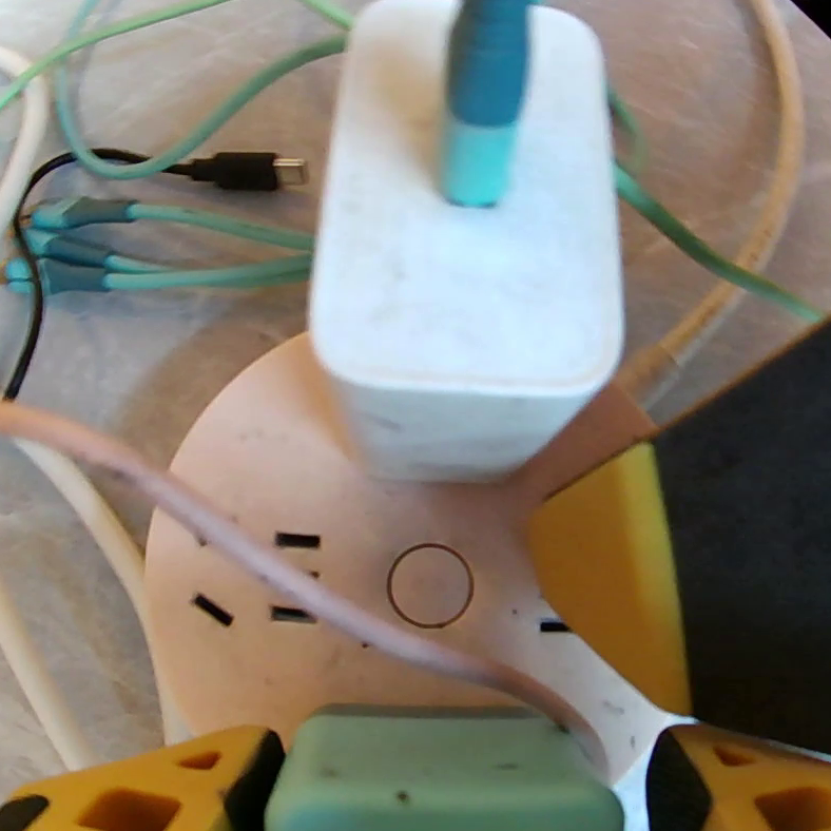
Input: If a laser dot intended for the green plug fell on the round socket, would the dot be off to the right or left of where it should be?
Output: Left.
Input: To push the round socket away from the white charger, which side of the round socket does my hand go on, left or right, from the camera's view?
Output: Right.
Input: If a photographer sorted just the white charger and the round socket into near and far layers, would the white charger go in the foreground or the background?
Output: The foreground.
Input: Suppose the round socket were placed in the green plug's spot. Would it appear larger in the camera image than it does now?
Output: Yes.
